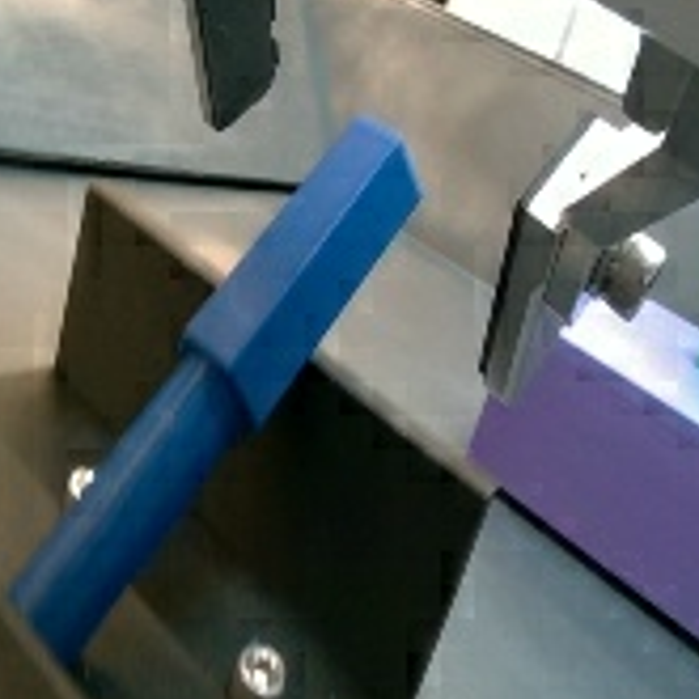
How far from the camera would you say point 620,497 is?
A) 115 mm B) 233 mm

B

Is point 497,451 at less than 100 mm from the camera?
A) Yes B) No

B

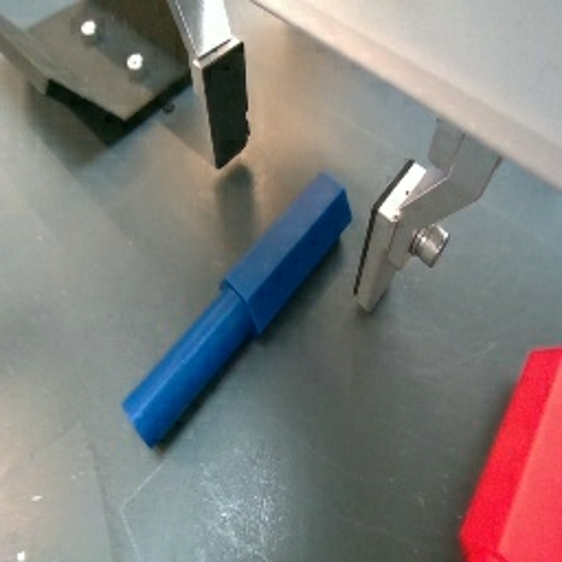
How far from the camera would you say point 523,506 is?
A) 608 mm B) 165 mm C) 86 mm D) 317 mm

C

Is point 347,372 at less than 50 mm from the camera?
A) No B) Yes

A

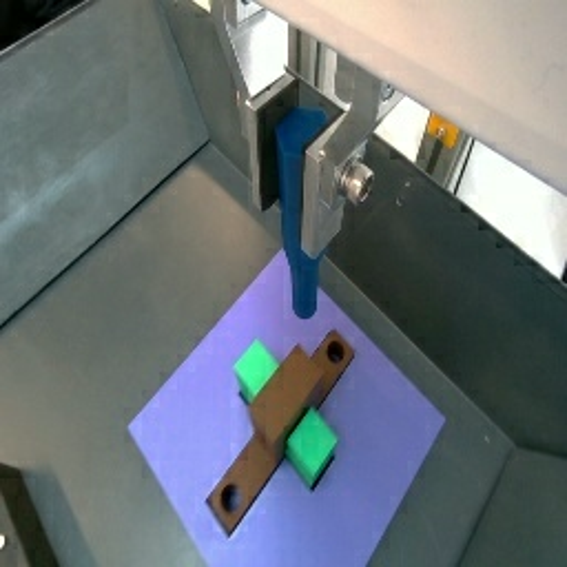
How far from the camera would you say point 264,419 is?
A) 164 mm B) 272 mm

B

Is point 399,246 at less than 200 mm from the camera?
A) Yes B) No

B

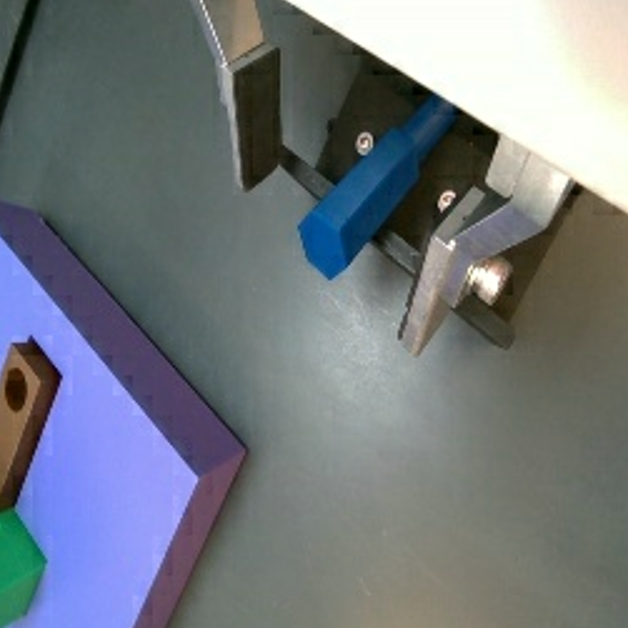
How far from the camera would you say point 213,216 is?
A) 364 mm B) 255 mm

B

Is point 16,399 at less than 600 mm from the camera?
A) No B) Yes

B

